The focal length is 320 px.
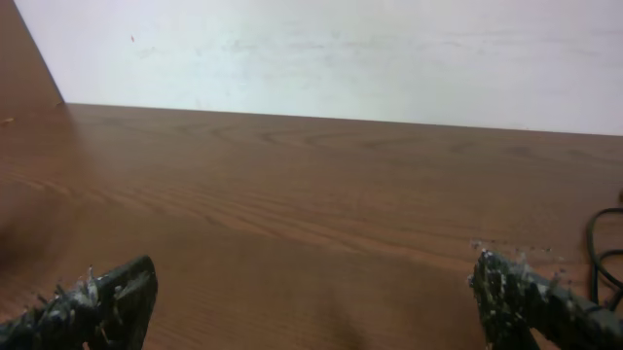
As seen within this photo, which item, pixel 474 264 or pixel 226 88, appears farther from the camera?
pixel 226 88

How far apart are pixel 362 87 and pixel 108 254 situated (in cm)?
47.1

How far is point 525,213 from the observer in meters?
0.35

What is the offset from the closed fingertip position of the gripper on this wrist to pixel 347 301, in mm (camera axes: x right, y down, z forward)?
(34, 78, 183)

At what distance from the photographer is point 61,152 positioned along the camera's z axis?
1.988 feet

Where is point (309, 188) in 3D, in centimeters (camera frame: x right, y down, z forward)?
(0.1, 2.0, 43.1)

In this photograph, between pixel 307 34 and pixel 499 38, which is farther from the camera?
pixel 307 34

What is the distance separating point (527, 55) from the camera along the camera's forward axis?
0.47 meters

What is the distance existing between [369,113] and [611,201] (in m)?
0.37

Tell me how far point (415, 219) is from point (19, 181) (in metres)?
0.62

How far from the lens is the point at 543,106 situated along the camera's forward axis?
0.50m

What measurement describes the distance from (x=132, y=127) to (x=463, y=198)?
0.66 m

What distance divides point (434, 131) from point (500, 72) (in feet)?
0.43

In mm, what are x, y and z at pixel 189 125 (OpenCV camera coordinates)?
(-251, -100, 663)

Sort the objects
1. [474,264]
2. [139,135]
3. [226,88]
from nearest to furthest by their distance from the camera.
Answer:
1. [474,264]
2. [139,135]
3. [226,88]

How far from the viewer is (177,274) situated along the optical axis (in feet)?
1.05

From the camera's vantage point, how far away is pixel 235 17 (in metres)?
0.60

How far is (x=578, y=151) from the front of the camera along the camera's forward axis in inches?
17.85

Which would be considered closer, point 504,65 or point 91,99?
point 504,65

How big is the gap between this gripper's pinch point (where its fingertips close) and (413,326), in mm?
199

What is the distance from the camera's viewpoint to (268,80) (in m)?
0.64

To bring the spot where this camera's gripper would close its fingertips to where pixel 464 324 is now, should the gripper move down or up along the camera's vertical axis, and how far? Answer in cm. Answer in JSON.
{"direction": "down", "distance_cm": 8.6}

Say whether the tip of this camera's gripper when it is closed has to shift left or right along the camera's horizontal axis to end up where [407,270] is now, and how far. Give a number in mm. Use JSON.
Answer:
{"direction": "right", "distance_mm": 94}

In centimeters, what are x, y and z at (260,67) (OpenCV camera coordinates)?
(-9.7, -21.3, 63.3)

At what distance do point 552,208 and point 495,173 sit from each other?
0.272 ft

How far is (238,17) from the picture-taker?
598 millimetres

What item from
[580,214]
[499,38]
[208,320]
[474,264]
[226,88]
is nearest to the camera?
[208,320]
